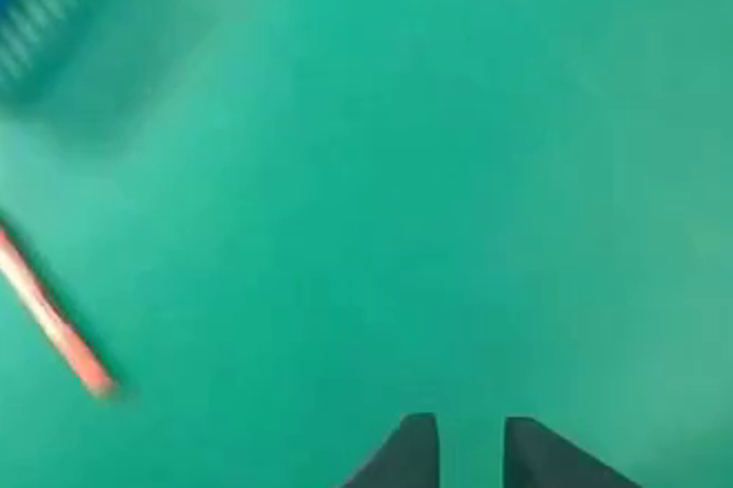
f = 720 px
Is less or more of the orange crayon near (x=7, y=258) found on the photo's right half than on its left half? less
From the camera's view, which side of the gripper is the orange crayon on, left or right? left
